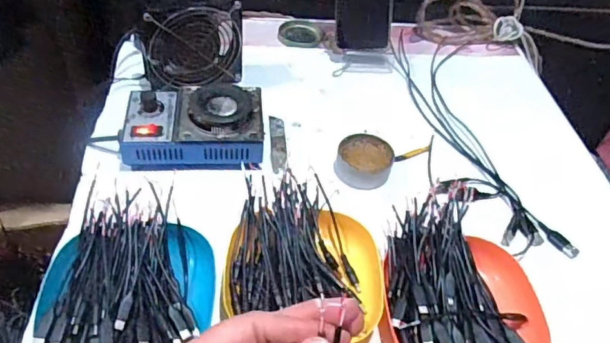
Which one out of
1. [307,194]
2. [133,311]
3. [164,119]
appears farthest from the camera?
[164,119]

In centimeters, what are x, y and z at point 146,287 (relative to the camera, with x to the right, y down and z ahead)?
(-13.3, 9.8, 43.4)

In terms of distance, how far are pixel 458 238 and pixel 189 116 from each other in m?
0.307

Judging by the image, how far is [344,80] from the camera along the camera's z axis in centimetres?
70.4

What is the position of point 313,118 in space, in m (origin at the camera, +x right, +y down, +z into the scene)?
(0.010, -0.066, 0.646)

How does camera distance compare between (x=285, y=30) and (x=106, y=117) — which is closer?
(x=106, y=117)

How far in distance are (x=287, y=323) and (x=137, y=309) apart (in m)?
0.223

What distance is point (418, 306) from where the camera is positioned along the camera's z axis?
16.65 inches

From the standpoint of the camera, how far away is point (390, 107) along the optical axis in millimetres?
667

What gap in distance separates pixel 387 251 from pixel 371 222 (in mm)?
34

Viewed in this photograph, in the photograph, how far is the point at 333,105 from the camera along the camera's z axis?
0.666 meters

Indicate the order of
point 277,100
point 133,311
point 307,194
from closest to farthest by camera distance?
point 133,311 → point 307,194 → point 277,100

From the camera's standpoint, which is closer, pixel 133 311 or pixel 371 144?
pixel 133 311

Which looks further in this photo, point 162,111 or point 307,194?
point 162,111

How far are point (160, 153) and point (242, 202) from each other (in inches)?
4.52

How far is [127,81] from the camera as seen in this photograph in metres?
0.649

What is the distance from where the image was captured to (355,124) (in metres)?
0.642

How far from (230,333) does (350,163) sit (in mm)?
348

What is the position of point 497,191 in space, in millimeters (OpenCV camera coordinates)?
(215, 22, 575)

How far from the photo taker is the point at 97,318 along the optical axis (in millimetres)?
399

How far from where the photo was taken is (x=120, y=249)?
17.58 inches

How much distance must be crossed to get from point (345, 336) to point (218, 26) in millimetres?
487

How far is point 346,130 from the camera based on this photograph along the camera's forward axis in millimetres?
638
